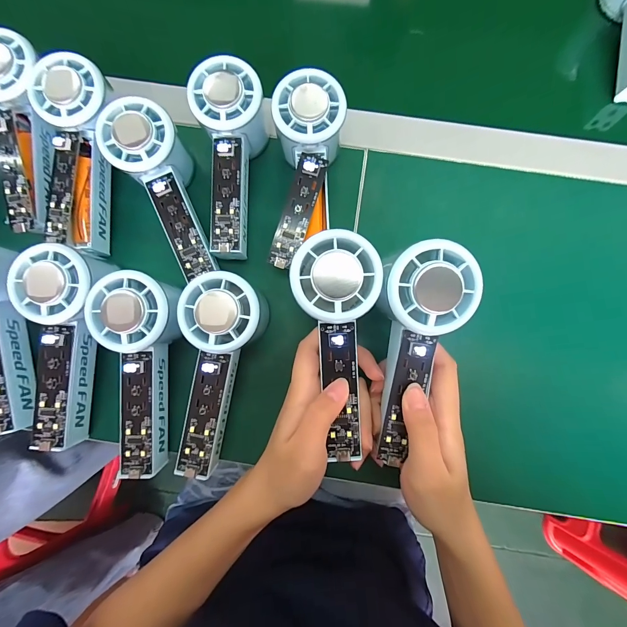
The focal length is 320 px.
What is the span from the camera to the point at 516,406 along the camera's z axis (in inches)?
22.78

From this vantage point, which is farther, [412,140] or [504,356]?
[504,356]

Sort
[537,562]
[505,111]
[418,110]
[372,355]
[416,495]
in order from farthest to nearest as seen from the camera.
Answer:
[537,562] > [418,110] > [505,111] > [372,355] > [416,495]

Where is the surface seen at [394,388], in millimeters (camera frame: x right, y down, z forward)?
(54, 50, 212)

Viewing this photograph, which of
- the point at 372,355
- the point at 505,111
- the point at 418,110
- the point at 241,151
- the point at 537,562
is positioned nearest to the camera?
the point at 372,355

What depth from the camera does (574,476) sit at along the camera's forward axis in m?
0.51

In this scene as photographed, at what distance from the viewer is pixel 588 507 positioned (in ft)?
1.63

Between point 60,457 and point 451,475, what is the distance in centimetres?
62.4

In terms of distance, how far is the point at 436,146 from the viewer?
304 millimetres

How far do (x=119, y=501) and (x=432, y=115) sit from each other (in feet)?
3.97

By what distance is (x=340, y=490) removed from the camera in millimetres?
383

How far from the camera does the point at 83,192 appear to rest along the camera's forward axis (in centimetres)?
26.2

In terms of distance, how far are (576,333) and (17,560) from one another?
1.07m

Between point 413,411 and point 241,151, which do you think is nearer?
point 413,411

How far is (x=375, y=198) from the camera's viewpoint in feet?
0.99

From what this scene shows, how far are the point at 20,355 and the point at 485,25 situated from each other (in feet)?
2.66

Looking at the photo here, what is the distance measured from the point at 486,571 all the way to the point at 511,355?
45.4 cm

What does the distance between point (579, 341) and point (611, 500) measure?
240mm

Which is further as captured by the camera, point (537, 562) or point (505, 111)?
point (537, 562)

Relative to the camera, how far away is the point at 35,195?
10.32 inches

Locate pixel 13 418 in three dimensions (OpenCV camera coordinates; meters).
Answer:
(-0.228, 0.079, 0.240)

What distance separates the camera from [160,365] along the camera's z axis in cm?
24.8

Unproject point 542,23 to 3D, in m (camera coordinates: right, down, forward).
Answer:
(0.355, -0.449, 0.490)
